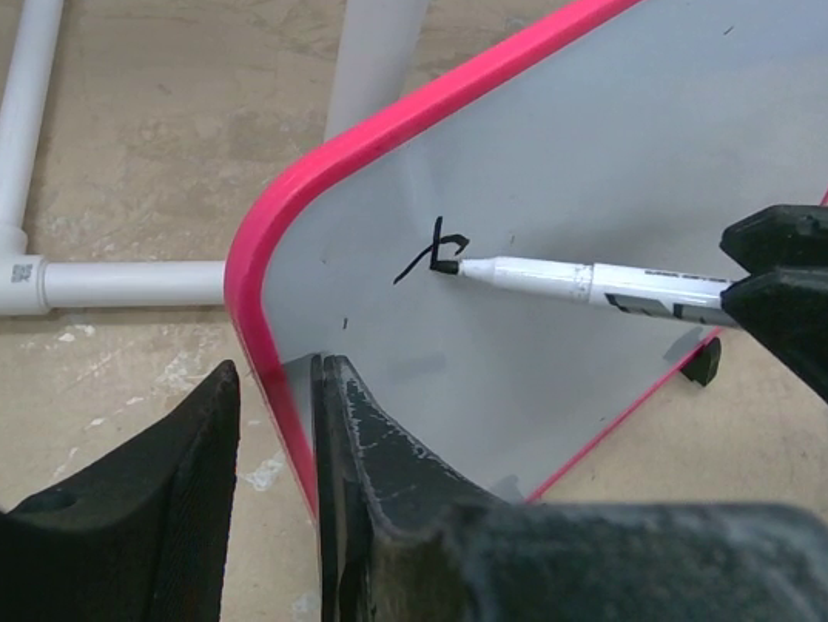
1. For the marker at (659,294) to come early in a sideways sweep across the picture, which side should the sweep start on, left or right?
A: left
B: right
B
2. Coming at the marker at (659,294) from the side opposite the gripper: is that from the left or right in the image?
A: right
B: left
A
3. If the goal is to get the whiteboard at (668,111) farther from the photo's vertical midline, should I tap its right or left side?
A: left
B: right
A
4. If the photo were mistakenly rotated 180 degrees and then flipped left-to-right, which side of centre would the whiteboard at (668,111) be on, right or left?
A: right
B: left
A
